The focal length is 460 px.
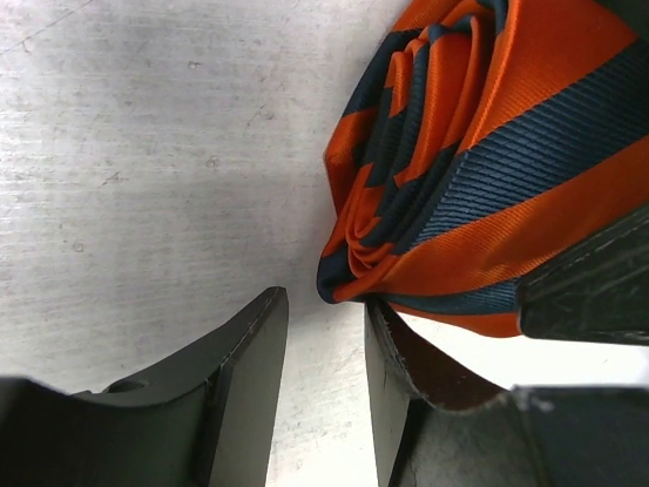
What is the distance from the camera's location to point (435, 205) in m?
0.11

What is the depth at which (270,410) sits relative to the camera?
122 mm

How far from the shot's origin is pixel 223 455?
0.247 feet

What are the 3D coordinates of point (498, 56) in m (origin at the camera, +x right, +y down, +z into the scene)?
(0.035, -0.038, 0.092)

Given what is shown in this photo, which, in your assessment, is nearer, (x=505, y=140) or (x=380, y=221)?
(x=505, y=140)

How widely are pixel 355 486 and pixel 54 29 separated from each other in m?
0.21

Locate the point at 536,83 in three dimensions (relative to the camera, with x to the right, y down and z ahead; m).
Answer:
(0.043, -0.032, 0.092)

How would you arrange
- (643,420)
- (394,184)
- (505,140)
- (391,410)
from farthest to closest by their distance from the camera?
(394,184) → (505,140) → (391,410) → (643,420)

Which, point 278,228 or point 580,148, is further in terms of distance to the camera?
point 278,228

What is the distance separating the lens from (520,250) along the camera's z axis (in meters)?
0.11

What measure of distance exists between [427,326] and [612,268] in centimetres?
12.0

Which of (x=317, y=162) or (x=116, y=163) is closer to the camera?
(x=116, y=163)

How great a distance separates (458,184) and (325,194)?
0.05m

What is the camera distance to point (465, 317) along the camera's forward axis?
0.411 feet

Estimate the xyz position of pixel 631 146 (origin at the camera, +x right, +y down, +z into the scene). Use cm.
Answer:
(6.7, -2.1, 9.8)

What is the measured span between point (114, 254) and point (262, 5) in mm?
74

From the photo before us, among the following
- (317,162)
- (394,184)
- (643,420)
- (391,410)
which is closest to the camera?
(643,420)

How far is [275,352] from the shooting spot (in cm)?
13.0

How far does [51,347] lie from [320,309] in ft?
0.27

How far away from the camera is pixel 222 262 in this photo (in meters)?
0.14

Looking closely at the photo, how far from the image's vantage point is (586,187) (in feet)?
0.33

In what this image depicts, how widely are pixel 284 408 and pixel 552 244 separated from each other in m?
0.12

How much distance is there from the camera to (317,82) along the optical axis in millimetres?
130
